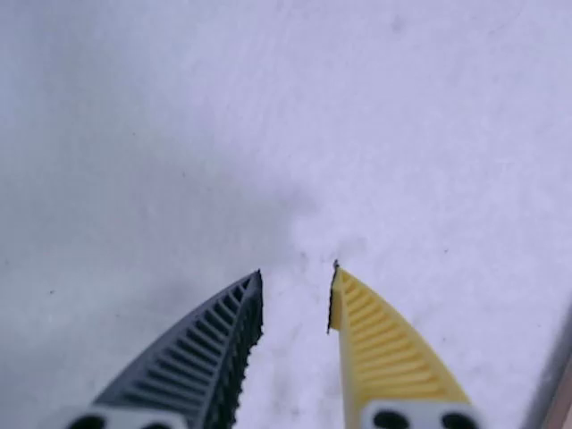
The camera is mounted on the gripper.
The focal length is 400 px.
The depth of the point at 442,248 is 15.3 cm.
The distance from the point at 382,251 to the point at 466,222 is 3.4 cm.
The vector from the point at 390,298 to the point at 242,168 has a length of 7.4 cm.
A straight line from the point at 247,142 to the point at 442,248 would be 8.4 cm long.
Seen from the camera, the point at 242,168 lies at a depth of 15.2 cm.
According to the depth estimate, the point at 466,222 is 15.4 cm from the camera.
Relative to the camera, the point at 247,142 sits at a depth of 15.3 cm.
